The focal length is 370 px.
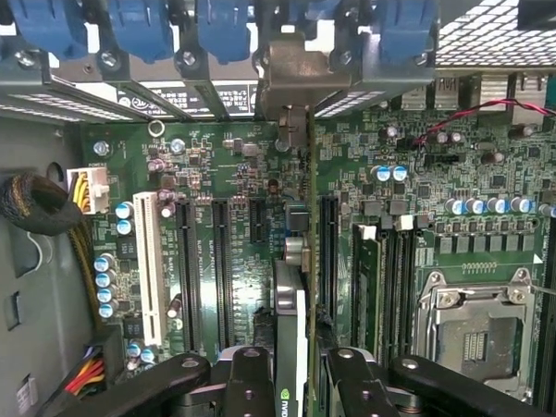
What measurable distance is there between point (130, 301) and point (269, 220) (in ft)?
0.310

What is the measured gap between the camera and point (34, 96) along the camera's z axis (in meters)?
0.107

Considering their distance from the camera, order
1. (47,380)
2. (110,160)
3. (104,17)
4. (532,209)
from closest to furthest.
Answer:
(104,17) < (47,380) < (110,160) < (532,209)

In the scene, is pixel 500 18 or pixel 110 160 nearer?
pixel 500 18

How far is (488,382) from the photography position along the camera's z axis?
9.15 inches

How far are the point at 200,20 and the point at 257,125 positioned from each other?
0.406 ft

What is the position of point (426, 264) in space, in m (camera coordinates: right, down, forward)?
(0.090, 0.034, 0.221)

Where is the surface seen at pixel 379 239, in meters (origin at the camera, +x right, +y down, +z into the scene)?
(0.056, 0.017, 0.203)

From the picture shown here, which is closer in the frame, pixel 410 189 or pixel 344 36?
pixel 344 36

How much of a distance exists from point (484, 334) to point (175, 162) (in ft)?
0.713

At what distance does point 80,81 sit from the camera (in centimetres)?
10.1

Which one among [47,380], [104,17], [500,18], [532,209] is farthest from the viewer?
[532,209]

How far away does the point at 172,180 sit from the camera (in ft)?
0.666

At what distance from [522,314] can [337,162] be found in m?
0.153

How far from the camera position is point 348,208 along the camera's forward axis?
213 mm

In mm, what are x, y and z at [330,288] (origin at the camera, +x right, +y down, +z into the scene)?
(31, 47, 216)

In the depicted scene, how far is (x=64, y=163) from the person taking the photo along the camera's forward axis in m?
0.191

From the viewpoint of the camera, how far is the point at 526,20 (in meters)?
0.080

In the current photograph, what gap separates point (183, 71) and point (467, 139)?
0.589 ft

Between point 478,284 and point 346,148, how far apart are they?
0.391ft

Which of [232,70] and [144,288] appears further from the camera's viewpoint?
[144,288]

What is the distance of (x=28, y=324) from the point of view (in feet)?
0.518

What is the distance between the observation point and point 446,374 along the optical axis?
9.3 cm
